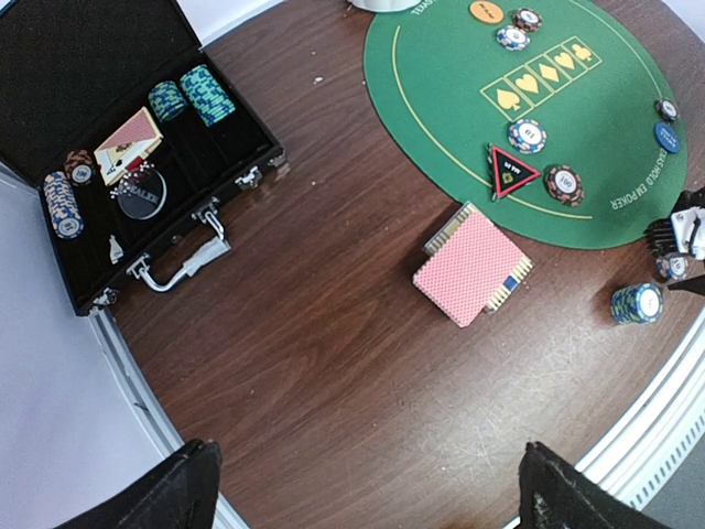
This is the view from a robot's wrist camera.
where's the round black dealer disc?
in the open black case
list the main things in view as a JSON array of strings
["black case", "poker chips", "playing cards", "dealer disc", "green poker mat", "red and black triangular piece", "wooden table"]
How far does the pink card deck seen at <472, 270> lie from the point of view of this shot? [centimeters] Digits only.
32.0
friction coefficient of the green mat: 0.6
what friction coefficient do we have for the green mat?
The green mat's friction coefficient is 0.6.
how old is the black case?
Can't tell its age from a photo.
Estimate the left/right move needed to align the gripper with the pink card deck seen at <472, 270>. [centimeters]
9.5 to the right
